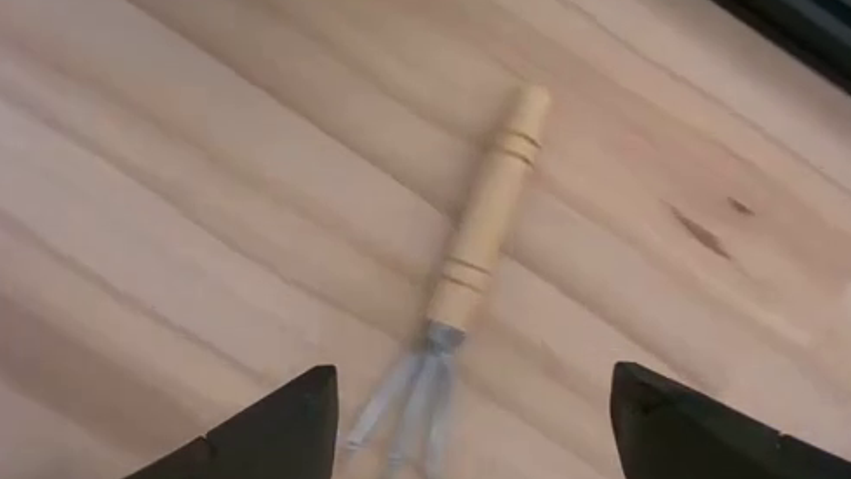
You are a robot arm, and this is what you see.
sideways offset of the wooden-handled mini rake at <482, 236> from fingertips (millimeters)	12 right
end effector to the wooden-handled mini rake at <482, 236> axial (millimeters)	118
